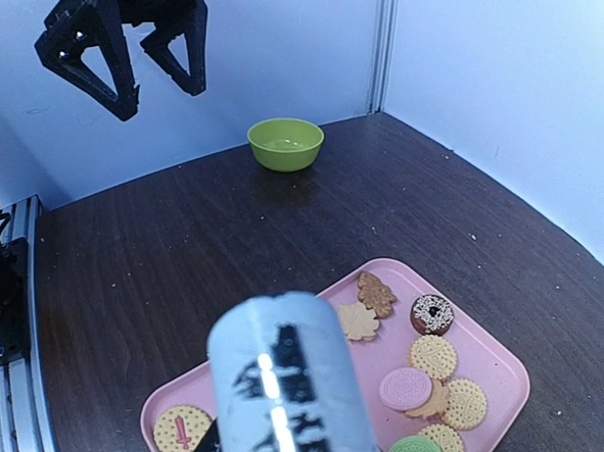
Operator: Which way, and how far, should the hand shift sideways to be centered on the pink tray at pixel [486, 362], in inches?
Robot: Right: 7.8 inches
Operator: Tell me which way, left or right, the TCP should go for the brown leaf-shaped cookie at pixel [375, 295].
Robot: Right
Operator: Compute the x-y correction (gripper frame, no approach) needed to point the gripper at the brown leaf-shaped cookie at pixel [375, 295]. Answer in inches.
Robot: Right: 3.6 inches and down: 3.7 inches
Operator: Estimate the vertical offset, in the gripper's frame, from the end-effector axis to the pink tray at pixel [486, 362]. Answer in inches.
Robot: Down: 5.3 inches
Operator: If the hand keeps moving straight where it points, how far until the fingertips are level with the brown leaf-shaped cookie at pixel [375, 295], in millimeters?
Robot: 223 millimeters
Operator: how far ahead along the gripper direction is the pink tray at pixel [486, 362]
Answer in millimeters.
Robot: 151 millimeters
